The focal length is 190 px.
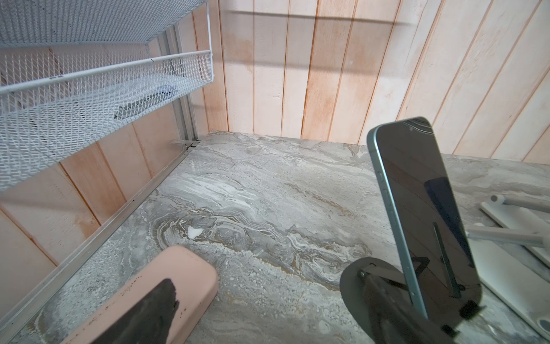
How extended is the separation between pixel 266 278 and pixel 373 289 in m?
0.15

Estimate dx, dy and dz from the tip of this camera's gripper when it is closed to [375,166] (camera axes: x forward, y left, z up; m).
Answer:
(0.045, -0.077, 0.059)

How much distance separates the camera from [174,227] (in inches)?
10.32

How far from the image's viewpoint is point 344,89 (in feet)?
1.37

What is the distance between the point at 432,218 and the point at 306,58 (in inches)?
14.37

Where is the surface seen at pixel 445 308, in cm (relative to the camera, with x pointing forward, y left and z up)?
(13.8, -12.6, -8.7)

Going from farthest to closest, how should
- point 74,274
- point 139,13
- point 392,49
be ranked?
point 392,49 → point 139,13 → point 74,274

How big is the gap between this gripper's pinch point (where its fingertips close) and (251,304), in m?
0.12

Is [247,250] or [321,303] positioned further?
[247,250]

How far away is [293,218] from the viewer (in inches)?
10.98

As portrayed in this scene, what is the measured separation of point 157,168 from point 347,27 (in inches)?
18.57

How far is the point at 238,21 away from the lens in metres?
0.38

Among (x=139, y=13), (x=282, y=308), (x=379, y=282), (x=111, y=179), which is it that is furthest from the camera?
(x=111, y=179)

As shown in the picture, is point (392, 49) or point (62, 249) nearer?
point (62, 249)

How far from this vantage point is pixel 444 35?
34.8 cm

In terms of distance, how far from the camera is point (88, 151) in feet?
0.93

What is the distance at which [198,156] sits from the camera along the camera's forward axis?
16.03 inches

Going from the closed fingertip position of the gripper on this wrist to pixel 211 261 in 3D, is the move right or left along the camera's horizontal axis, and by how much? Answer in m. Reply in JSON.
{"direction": "left", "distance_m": 0.067}

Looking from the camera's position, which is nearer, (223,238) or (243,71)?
(223,238)

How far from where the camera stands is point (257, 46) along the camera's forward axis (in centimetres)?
40.1

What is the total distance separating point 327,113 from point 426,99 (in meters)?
0.20

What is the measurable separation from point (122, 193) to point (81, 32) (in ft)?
0.74

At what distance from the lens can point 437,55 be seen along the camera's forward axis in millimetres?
363

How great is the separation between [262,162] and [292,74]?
7.52 inches

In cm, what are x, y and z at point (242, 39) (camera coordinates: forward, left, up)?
(39.8, 5.5, 26.7)

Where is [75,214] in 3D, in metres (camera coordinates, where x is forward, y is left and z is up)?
(0.277, 0.280, -0.049)

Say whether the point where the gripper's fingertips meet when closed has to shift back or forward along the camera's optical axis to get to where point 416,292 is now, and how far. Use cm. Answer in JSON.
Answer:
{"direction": "forward", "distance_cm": 3.9}
